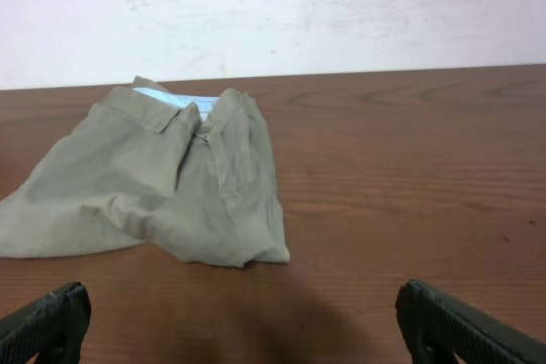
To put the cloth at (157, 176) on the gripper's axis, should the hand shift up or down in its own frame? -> The gripper should go down.
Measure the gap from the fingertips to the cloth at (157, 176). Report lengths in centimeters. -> Around 25.2 cm, I'd say.
